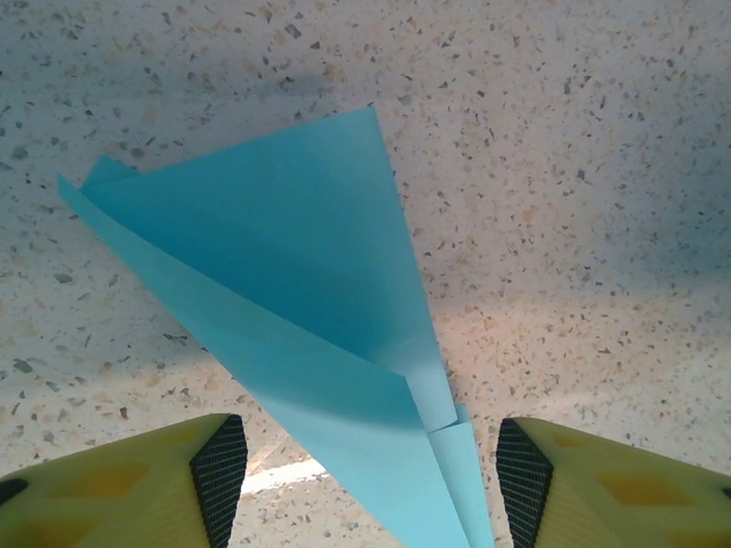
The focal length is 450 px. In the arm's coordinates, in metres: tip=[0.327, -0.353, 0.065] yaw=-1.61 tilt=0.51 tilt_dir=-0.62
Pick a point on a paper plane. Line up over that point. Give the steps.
Paper plane: pixel (308, 308)
Spot straight below the gripper: (335, 386)
Error right in the picture ≈ -0.005 m
Error up in the picture ≈ 0.021 m
Picture right, in the arm's axes = (cos(yaw), sin(yaw)) = (cos(-1.61), sin(-1.61)) = (-0.039, -0.999)
Picture up, in the arm's axes = (-sin(yaw), cos(yaw)) = (0.999, -0.039)
Move = error right × picture right + error up × picture up = -0.005 × (-0.039, -0.999) + 0.021 × (0.999, -0.039) = (0.021, 0.004) m
Target = tip + move = (0.327, -0.353) + (0.021, 0.004) = (0.348, -0.349) m
Length of the move = √(0.021² + 0.004²) = 0.021 m
Lined up to begin with (within 0.02 m)? 0.021 ≥ 0.02, so no
